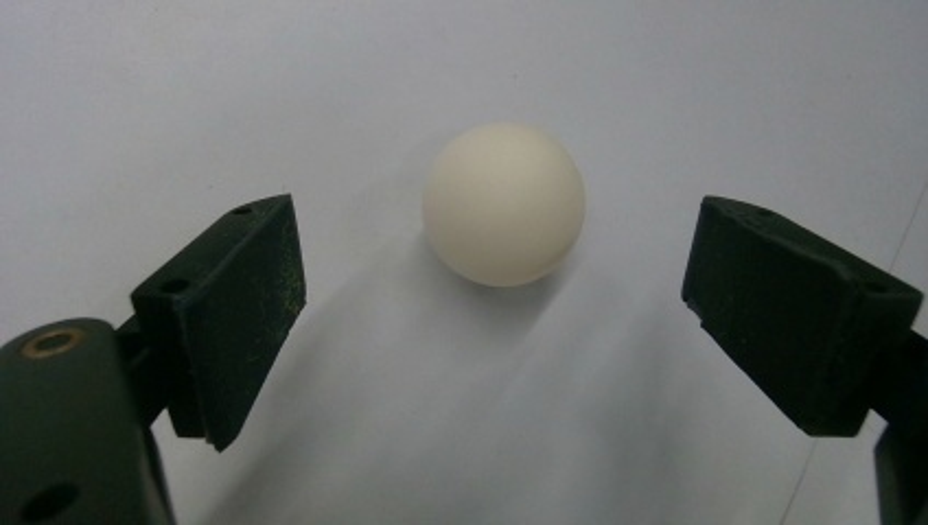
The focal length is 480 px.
(1) Can you tell how far the white ball at (504,202) is from the camera?
Solution: 10.1 centimeters
(2) The white ball at (504,202) width?
Solution: 3.7 centimeters
